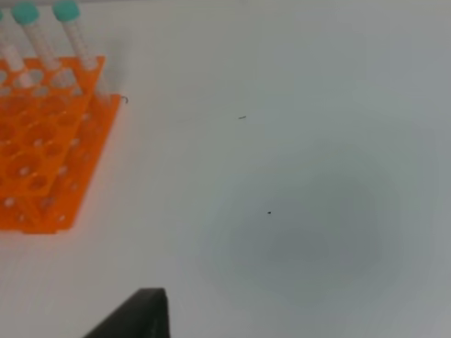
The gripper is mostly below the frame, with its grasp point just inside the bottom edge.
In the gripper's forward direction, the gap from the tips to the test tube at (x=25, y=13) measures 39.1 centimeters.
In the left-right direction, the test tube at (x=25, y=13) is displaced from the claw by 21.3 centimeters to the left.
